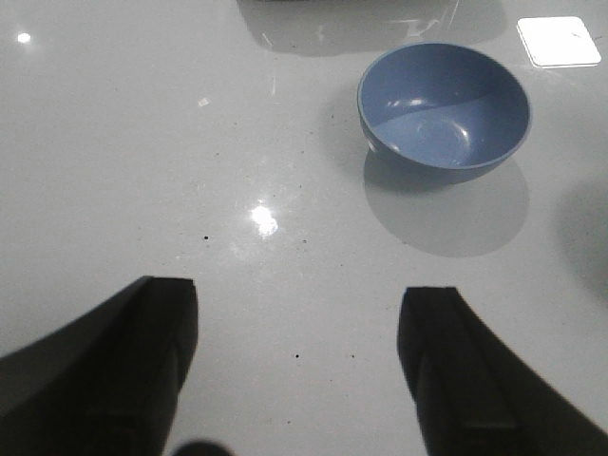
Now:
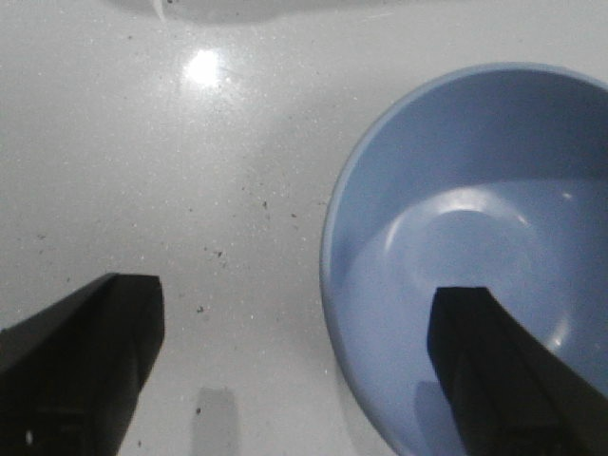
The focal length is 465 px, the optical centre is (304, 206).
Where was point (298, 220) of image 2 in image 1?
[348, 124]
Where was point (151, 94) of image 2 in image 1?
[282, 78]
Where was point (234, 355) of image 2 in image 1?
[316, 171]
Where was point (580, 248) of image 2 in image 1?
[481, 127]
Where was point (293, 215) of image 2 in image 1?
[345, 122]
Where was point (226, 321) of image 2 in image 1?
[313, 159]
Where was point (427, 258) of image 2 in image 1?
[410, 140]
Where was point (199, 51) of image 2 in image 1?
[304, 64]
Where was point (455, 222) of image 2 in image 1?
[424, 127]
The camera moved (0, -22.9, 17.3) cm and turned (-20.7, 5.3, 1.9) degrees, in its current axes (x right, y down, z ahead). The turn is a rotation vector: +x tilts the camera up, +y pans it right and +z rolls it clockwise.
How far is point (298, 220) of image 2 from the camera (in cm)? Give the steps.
Match in image 1: (348, 124)
Lens distortion: small
Without the rotation = (348, 124) rotated by (20.7, -5.3, -1.9) degrees = (301, -70)
Disparity in y = -70 - 220 = -290 px
Pixels from centre = -70 - 206 = -276 px
Depth = (focal length × move down - pixels from centre × move ahead) / disparity = (465 × (-22.9) - (-276) × 17.3) / (-290) = (-10648.5 - (-4774.8)) / (-290) = -5873.7 / (-290) = 20.3 cm
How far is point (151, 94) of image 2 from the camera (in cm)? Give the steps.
Match in image 1: (282, 78)
Lens distortion: small
Without the rotation = (282, 78) rotated by (20.7, -5.3, -1.9) degrees = (221, -134)
Disparity in y = -134 - 94 = -228 px
Pixels from centre = -134 - 206 = -340 px
Depth = (focal length × move down - pixels from centre × move ahead) / disparity = (465 × (-22.9) - (-340) × 17.3) / (-228) = (-10648.5 - (-5882)) / (-228) = -4766.5 / (-228) = 20.9 cm
